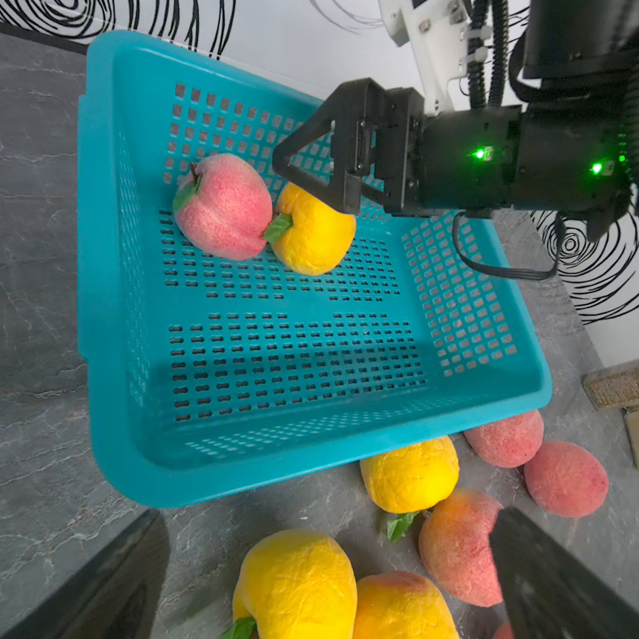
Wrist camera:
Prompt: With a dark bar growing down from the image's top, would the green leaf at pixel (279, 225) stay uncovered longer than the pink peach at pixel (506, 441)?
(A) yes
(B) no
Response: (B) no

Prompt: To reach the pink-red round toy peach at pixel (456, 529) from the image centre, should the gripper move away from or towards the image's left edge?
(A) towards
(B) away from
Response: (B) away from

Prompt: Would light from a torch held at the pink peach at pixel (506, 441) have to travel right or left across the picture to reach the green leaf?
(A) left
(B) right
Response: (A) left

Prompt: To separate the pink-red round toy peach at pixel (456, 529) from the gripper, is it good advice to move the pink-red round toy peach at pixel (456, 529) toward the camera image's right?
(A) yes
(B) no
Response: (A) yes

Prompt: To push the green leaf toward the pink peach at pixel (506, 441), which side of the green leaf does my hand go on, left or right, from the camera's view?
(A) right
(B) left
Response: (B) left

